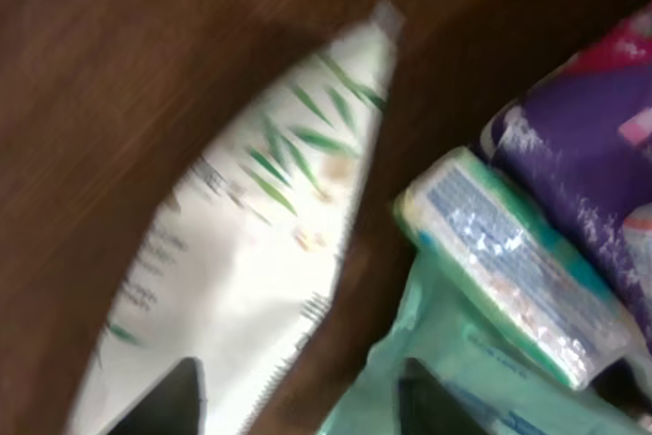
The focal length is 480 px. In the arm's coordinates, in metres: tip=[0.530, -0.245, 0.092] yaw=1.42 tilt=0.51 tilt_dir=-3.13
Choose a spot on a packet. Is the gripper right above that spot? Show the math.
Packet: pixel (225, 297)
Where the gripper would land: (309, 331)
Offset right in the picture ≈ -0.025 m
Offset up in the picture ≈ 0.011 m
Picture right, in the arm's axes = (cos(yaw), sin(yaw)) = (cos(1.42), sin(1.42)) = (0.150, 0.989)
Picture up, in the arm's axes = (-sin(yaw), cos(yaw)) = (-0.989, 0.150)
Move = offset right × picture right + offset up × picture up = -0.025 × (0.150, 0.989) + 0.011 × (-0.989, 0.150) = (-0.015, -0.023) m
New position = tip + move = (0.530, -0.245) + (-0.015, -0.023) = (0.515, -0.268) m
Distance to move = √((-0.015)² + (-0.023)²) = 0.027 m
Lined up (within 0.02 m)? 0.027 ≥ 0.02, so no
